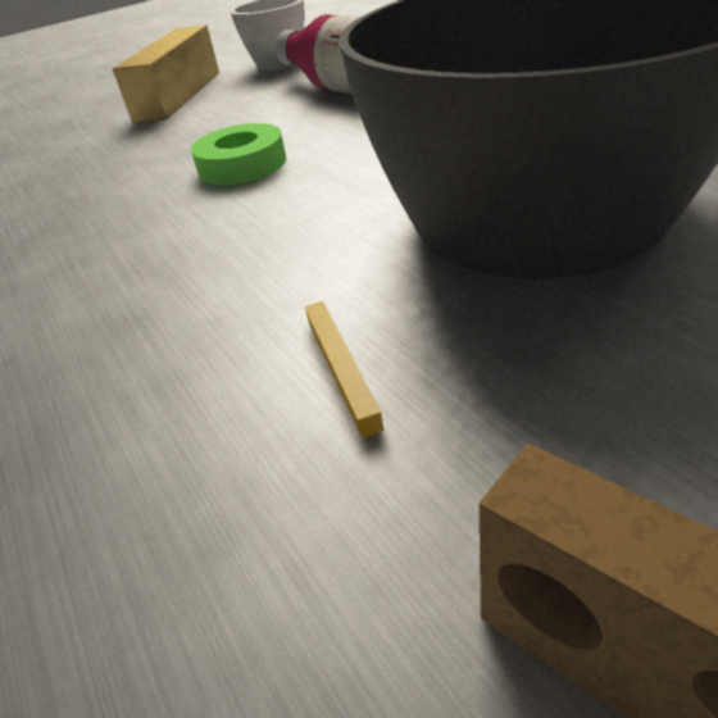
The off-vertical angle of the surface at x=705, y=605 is 90°.
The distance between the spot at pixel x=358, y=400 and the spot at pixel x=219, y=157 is 26.2 centimetres.
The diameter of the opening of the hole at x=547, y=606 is 2.6 centimetres.
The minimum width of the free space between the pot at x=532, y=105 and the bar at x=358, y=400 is 6.4 centimetres.
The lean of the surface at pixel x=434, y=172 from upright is 15°.
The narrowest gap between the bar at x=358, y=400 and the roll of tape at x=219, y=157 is 18.3 centimetres.
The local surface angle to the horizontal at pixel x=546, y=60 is 74°.
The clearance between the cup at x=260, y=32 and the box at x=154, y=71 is 2.7 centimetres.
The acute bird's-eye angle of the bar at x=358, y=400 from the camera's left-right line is 72°.
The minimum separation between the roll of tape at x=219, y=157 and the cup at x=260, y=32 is 20.6 centimetres.
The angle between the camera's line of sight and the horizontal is 40°.
